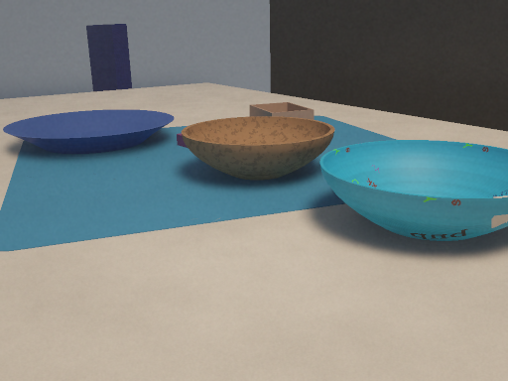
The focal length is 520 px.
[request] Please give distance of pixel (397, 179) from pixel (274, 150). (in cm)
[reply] 9.1 cm.
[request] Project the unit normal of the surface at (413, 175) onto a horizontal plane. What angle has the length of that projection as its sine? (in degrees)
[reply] 41 deg.
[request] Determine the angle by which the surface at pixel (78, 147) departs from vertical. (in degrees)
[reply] 56 deg.
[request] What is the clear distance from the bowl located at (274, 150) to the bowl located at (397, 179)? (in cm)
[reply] 3.0 cm.
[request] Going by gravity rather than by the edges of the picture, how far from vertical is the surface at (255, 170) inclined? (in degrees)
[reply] 53 deg.
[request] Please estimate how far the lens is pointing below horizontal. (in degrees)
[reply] 17 deg.
